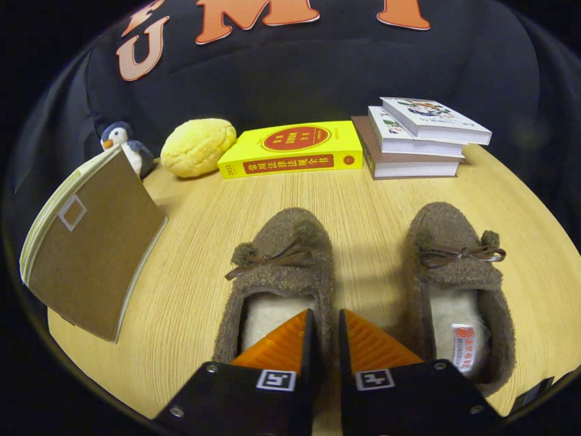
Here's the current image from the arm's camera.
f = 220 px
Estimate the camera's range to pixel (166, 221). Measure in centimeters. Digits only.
33.5
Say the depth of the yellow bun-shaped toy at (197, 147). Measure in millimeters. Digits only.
375
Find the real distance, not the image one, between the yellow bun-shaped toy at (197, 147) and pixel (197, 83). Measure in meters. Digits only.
0.375
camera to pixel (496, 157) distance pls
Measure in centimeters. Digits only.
50.5
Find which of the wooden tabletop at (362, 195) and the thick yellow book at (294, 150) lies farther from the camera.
thick yellow book
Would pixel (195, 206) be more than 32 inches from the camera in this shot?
no
